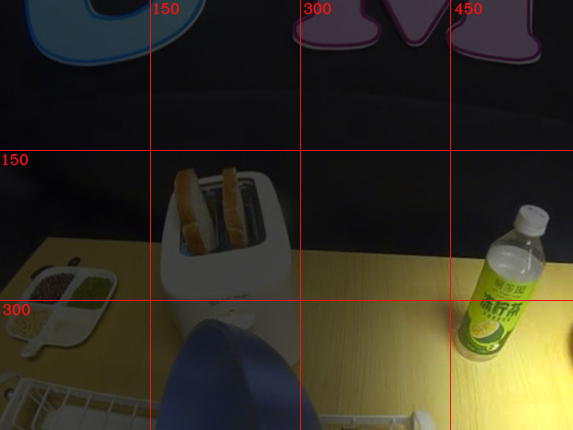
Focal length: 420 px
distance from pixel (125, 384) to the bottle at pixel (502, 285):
42 cm.
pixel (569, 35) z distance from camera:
46 cm.
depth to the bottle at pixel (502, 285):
36 cm.
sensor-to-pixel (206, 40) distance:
49 cm.
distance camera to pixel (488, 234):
66 cm.
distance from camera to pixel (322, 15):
47 cm.
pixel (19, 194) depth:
64 cm.
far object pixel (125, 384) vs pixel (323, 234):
Pixel (323, 234).
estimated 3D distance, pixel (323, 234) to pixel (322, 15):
38 cm.
